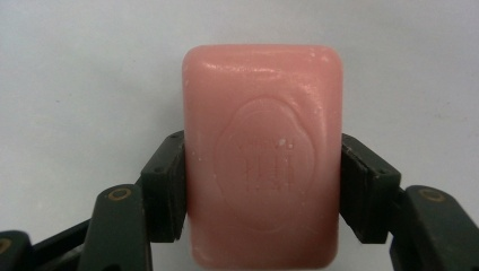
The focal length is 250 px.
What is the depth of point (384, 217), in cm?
7.1
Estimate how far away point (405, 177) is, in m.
0.112
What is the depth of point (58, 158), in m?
0.106
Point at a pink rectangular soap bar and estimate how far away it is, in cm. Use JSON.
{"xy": [261, 89], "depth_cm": 7.3}
